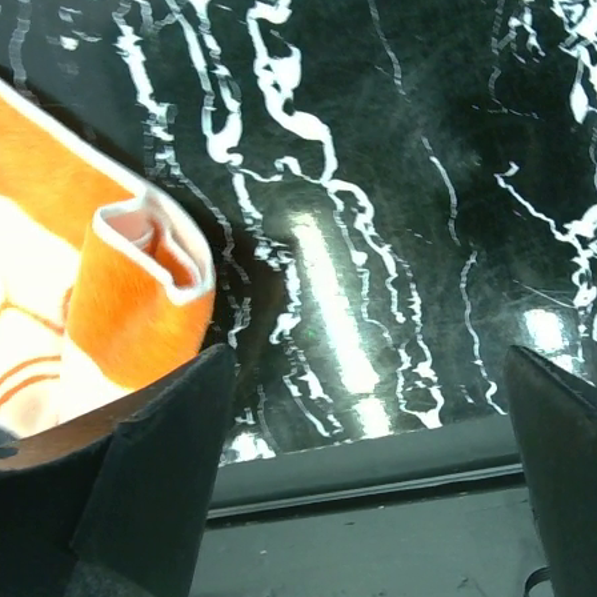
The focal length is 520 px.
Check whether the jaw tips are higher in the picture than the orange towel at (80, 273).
No.

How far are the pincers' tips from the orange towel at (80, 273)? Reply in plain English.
The distance separating the orange towel from the fingertips is 16.1cm.

